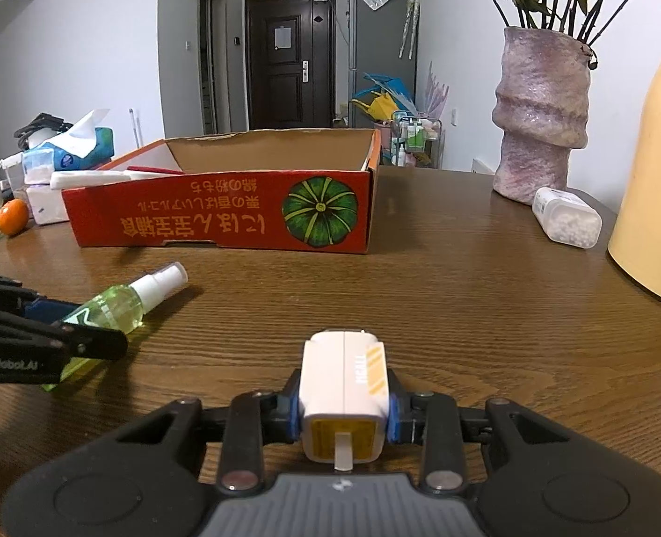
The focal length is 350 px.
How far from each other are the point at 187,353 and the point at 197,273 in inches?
3.60

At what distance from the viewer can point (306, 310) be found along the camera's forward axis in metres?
0.224

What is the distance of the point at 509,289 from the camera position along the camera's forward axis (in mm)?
242

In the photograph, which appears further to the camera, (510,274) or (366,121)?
(366,121)

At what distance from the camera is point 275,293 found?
0.241 m

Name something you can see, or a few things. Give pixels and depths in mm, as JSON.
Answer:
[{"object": "pink vase", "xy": [541, 113], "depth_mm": 336}, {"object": "white charger block", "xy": [342, 384], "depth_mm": 112}]

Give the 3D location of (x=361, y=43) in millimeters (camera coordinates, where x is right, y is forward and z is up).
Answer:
(235, 2424, 1852)

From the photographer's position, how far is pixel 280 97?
4239mm

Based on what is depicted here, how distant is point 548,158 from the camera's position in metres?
0.370

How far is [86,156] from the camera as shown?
40.4 cm

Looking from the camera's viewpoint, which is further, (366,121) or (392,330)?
(366,121)

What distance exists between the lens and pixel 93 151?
417 mm

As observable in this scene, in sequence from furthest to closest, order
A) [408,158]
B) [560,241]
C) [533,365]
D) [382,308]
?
[408,158]
[560,241]
[382,308]
[533,365]

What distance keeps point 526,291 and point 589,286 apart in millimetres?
75

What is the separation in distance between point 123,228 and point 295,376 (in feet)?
0.906

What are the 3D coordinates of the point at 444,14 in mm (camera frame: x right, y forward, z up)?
(646, 1577, 1521)

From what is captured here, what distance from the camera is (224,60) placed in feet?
11.133

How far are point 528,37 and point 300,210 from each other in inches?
13.94
